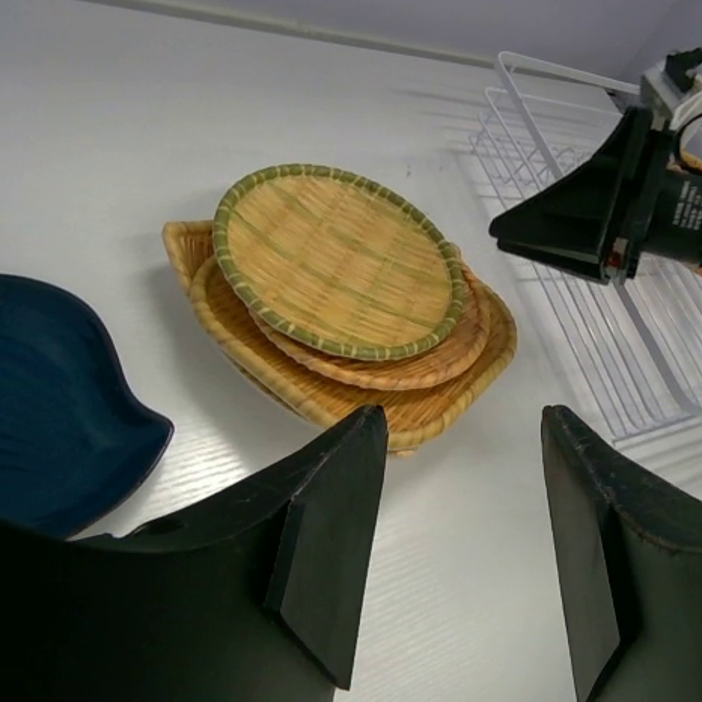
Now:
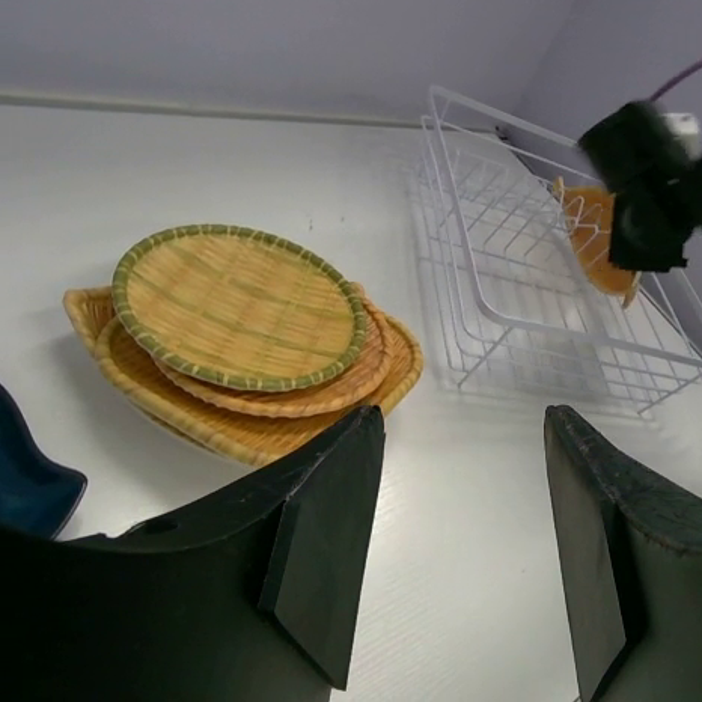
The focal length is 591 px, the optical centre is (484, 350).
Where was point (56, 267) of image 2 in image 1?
[155, 191]
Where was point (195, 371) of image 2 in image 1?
[290, 330]
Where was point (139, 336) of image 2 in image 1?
[237, 286]
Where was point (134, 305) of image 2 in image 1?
[234, 249]
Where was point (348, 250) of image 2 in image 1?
[444, 203]
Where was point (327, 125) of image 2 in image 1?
[433, 60]
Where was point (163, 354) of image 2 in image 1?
[259, 308]
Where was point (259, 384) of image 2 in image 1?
[354, 352]
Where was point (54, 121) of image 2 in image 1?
[163, 29]
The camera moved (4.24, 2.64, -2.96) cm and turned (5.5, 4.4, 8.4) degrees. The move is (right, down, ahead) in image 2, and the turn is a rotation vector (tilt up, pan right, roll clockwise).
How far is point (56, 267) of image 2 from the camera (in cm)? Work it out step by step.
Match in image 1: (155, 191)
Lens distortion: small
Without the rotation = (155, 191) rotated by (-5.5, -4.4, -8.4) degrees = (83, 298)
Disparity in y = 298 - 267 = 31 px
Pixels from centre = 298 - 350 = -52 px
Depth = (focal length * move down - pixels from centre * move ahead) / disparity = (591 * 2.64 - (-52) * (-2.96)) / 31 = (1560.24 - 153.92) / 31 = 1406.32 / 31 = 45.4 cm
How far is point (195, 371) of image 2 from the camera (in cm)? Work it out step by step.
Match in image 1: (290, 330)
Lens distortion: small
Without the rotation = (290, 330) rotated by (-5.5, -4.4, -8.4) degrees = (241, 420)
Disparity in y = 420 - 371 = 49 px
Pixels from centre = 420 - 350 = 70 px
Depth = (focal length * move down - pixels from centre * move ahead) / disparity = (591 * 2.64 - 70 * (-2.96)) / 49 = (1560.24 - (-207.2)) / 49 = 1767.44 / 49 = 36.1 cm
